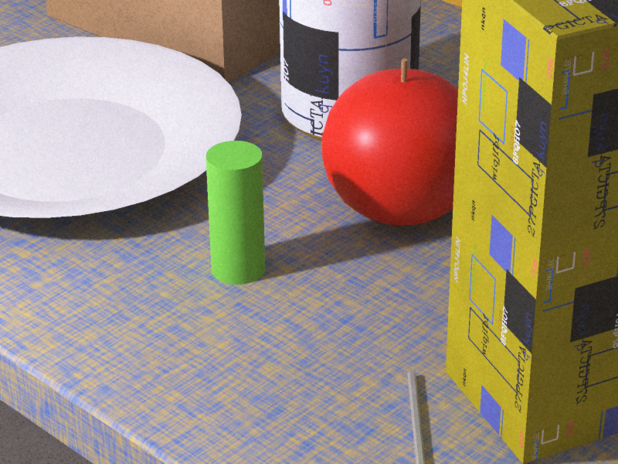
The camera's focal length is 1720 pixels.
Prompt: From the viewpoint of this shot, is the surface at (11, 73) under 60 in away?
Response: Yes

Prompt: How far is the surface at (397, 39) away from the cylinder at (235, 212)? In inches, please.
Response: 5.4

Prompt: Compute the depth of the cylinder at (235, 212) in camera coordinates. In inches, please.
Response: 27.6

